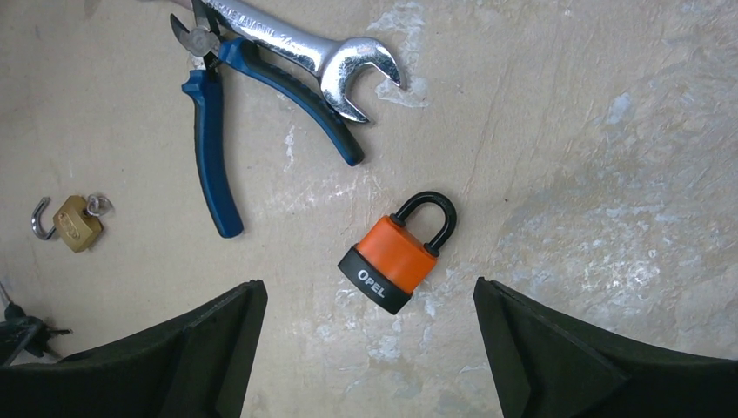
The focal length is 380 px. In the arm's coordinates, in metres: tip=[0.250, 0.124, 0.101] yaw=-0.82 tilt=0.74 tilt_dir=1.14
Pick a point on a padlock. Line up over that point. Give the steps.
Padlock: pixel (388, 263)
Where the gripper would land: (412, 243)
Gap right in the image ~ -0.012 m
Gap up in the image ~ -0.012 m
Image right, in the arm's axes = (cos(yaw), sin(yaw)) = (cos(-0.82), sin(-0.82)) = (0.682, -0.731)
Image up, in the arm's axes = (-sin(yaw), cos(yaw)) = (0.731, 0.682)
Move = gap right * image right + gap up * image up = -0.012 * (0.682, -0.731) + (-0.012) * (0.731, 0.682) = (-0.017, 0.001) m
New position = tip + move = (0.250, 0.124) + (-0.017, 0.001) = (0.233, 0.125) m
Length of the move = sqrt((-0.017)**2 + 0.001**2) = 0.017 m
Already lined up (within 0.02 m)? 0.017 < 0.02, so yes
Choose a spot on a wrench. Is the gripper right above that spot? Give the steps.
Wrench: pixel (334, 60)
Where the gripper would land: (412, 243)
Gap right in the image ~ -0.049 m
Gap up in the image ~ 0.104 m
Image right, in the arm's axes = (cos(yaw), sin(yaw)) = (cos(-0.82), sin(-0.82)) = (0.682, -0.731)
Image up, in the arm's axes = (-sin(yaw), cos(yaw)) = (0.731, 0.682)
Move = gap right * image right + gap up * image up = -0.049 * (0.682, -0.731) + 0.104 * (0.731, 0.682) = (0.043, 0.107) m
New position = tip + move = (0.250, 0.124) + (0.043, 0.107) = (0.293, 0.231) m
Length of the move = sqrt(0.043**2 + 0.107**2) = 0.115 m
Lined up (within 0.02 m)? 0.115 >= 0.02, so no
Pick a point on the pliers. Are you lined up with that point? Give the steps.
Pliers: pixel (213, 51)
Where the gripper would land: (412, 243)
Gap right in the image ~ -0.126 m
Gap up in the image ~ 0.114 m
Image right, in the arm's axes = (cos(yaw), sin(yaw)) = (cos(-0.82), sin(-0.82)) = (0.682, -0.731)
Image up, in the arm's axes = (-sin(yaw), cos(yaw)) = (0.731, 0.682)
Move = gap right * image right + gap up * image up = -0.126 * (0.682, -0.731) + 0.114 * (0.731, 0.682) = (-0.003, 0.170) m
New position = tip + move = (0.250, 0.124) + (-0.003, 0.170) = (0.247, 0.294) m
Length of the move = sqrt((-0.003)**2 + 0.170**2) = 0.170 m
Lined up (within 0.02 m)? 0.170 >= 0.02, so no
